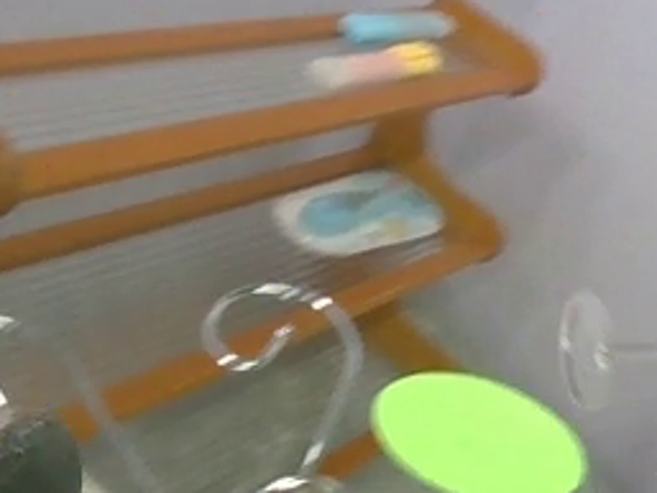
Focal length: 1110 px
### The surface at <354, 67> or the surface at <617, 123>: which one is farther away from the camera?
surface at <617, 123>

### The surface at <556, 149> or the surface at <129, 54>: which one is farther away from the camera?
surface at <556, 149>

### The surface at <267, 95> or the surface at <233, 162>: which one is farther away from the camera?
surface at <233, 162>

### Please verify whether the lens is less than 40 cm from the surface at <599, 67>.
No.

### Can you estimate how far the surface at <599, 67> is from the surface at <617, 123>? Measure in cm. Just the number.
5.4

